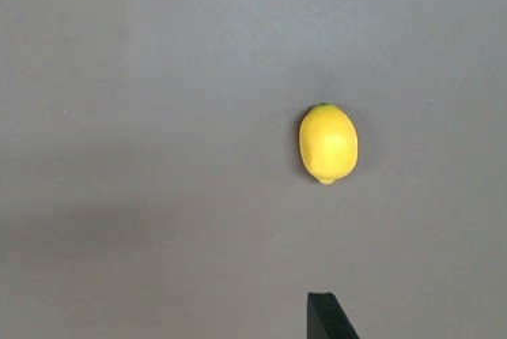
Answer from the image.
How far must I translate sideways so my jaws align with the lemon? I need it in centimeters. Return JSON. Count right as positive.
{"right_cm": 16.9}
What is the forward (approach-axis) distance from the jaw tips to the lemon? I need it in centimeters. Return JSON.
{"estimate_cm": 41.7}
